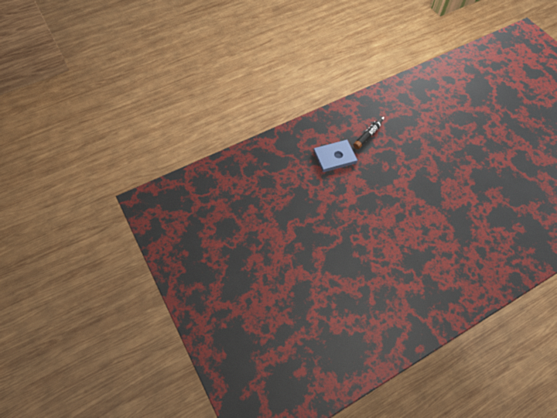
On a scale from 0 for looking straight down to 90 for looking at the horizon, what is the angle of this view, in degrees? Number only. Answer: 30
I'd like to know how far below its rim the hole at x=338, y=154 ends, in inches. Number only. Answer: 0.4
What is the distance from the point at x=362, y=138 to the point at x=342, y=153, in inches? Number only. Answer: 2.5
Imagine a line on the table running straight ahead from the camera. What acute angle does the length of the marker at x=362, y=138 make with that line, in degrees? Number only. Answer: 39
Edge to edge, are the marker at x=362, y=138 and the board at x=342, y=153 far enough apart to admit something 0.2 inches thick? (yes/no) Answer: Yes.
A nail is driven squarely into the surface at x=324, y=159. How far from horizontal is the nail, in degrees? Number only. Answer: 89
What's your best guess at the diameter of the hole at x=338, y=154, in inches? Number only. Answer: 0.8
